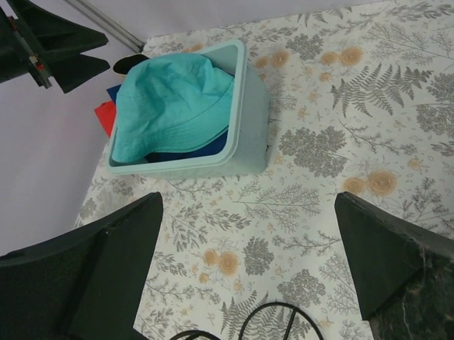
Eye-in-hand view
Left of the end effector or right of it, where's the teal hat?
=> left
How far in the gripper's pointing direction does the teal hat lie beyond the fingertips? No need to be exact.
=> approx. 36 cm
